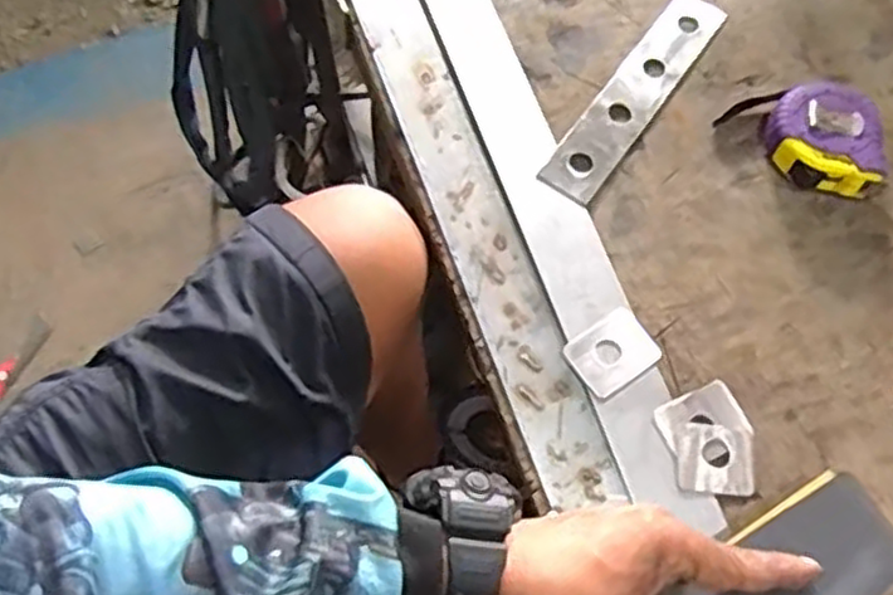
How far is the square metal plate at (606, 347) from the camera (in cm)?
50.7
